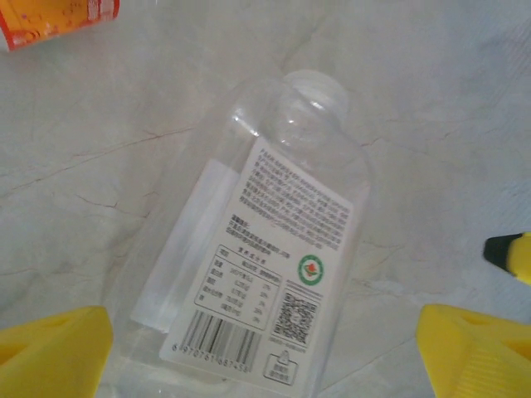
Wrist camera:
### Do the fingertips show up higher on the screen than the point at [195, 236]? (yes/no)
no

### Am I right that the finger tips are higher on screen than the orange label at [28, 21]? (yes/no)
no

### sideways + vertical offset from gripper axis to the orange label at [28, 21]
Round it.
left: 8 cm; up: 8 cm

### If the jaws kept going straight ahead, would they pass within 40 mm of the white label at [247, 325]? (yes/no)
yes

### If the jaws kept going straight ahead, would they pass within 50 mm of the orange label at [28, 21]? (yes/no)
no

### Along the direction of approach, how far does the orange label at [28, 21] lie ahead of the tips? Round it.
5 cm

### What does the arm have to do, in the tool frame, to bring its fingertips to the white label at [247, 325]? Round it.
left: 1 cm; down: 2 cm; forward: 2 cm

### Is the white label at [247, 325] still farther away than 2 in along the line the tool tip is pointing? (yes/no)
no

